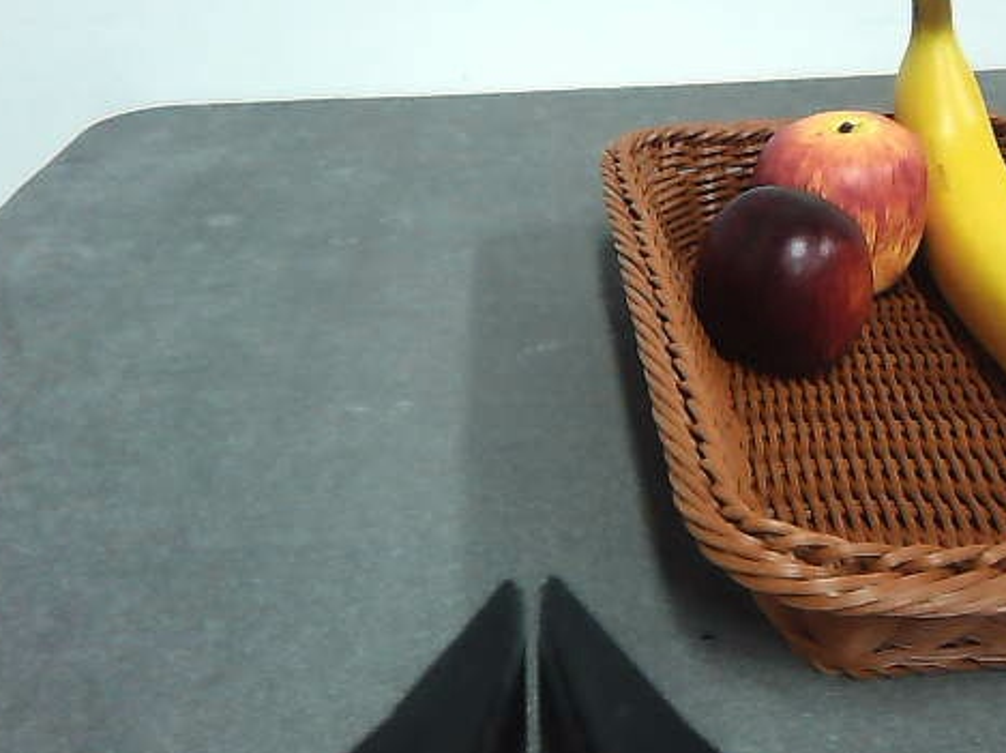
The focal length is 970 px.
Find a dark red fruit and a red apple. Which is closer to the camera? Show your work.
Dark red fruit: at (781, 277), depth ~ 33.0 cm
Red apple: at (863, 159), depth ~ 36.5 cm
Comparison: 33.0 < 36.5
Closer: dark red fruit
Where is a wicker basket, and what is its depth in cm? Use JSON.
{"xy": [914, 518], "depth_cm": 29.4}
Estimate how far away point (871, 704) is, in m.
0.250
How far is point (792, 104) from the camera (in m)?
0.661
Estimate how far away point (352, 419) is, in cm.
36.3
